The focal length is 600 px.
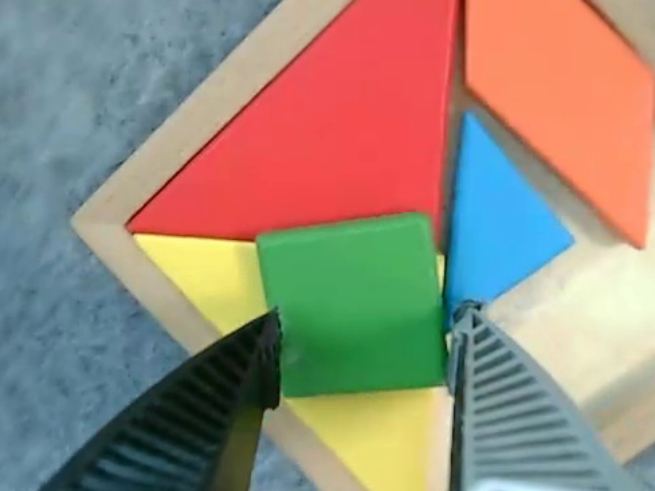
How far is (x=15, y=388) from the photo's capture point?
15.4cm

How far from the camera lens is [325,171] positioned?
123 millimetres

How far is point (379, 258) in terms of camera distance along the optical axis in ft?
0.39

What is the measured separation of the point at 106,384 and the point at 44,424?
0.070 feet

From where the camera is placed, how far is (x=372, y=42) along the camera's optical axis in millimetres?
116

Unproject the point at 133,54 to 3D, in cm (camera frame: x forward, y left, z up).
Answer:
(13.2, 4.3, 4.2)

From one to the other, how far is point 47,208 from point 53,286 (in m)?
0.02

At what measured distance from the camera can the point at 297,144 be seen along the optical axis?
122 millimetres

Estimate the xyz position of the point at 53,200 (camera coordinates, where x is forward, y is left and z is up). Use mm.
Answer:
(142, 65, 11)

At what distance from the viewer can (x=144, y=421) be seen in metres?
0.09

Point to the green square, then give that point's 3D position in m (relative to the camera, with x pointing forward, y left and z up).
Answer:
[356,301], at (0.120, -0.006, -0.011)

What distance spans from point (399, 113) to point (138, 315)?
0.08 metres

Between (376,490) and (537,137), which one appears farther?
(376,490)

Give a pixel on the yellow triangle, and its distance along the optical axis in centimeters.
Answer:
(383, 442), 13.5 centimeters

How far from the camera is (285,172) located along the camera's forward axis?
0.407 feet

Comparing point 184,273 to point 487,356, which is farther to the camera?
point 184,273

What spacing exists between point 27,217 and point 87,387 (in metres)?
0.04

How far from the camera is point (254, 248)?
0.13 meters
